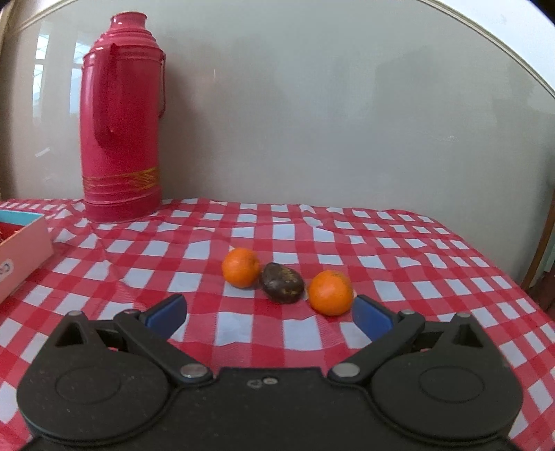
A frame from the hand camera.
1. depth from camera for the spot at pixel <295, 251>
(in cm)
About 33.3 centimetres.
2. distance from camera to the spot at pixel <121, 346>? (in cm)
7.6 centimetres from the camera.
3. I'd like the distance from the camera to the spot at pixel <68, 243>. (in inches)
Depth: 11.4 inches.
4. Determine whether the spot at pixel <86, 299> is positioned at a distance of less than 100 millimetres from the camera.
no
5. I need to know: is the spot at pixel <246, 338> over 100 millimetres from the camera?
yes
